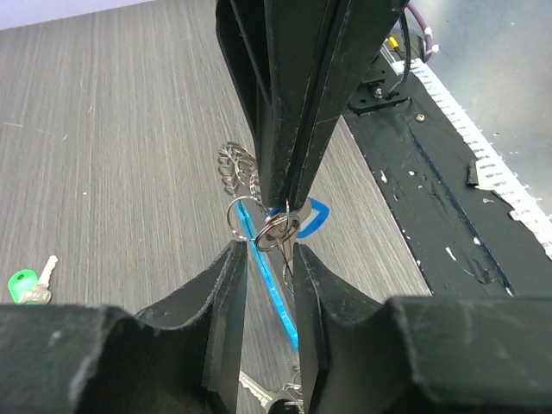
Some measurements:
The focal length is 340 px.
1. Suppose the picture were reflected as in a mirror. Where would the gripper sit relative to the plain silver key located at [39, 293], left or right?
left
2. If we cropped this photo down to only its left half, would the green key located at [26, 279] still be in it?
yes
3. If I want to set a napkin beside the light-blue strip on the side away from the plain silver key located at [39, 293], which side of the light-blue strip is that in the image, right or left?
right
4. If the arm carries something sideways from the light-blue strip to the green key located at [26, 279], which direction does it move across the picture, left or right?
left
